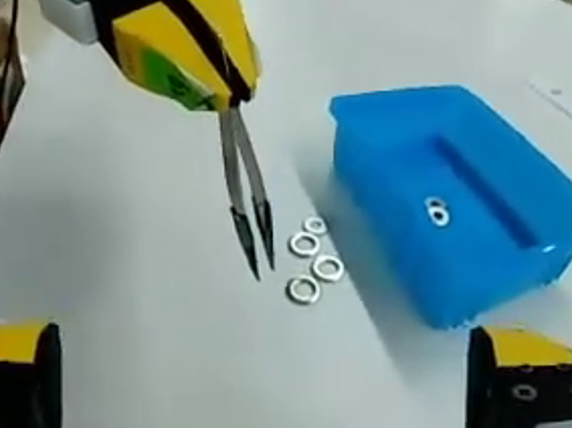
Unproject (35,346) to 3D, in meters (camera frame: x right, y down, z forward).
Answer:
(-0.063, 0.037, 0.093)

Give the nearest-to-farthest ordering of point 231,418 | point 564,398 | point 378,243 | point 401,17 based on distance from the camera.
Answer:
point 564,398, point 231,418, point 378,243, point 401,17

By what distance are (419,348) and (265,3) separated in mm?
576

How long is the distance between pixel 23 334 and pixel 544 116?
0.481 meters

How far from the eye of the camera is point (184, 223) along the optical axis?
0.267 m

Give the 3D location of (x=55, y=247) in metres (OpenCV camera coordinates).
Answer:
(-0.143, 0.026, 0.241)

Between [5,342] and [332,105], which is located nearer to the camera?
[5,342]

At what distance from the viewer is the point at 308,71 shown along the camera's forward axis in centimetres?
43.3

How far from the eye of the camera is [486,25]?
24.10 inches

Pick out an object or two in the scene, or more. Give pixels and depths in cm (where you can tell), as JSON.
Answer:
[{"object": "container", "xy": [508, 178], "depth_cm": 28.1}, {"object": "tweezers", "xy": [253, 180]}]

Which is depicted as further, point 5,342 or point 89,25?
point 89,25

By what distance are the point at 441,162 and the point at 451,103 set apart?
0.157 ft

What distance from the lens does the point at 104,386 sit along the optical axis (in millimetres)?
183

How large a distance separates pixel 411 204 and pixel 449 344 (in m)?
0.079

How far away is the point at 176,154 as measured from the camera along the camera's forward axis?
0.318 m

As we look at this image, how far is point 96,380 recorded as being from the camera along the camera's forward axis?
185 mm

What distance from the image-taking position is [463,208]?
28.5 centimetres

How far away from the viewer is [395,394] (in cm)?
19.2
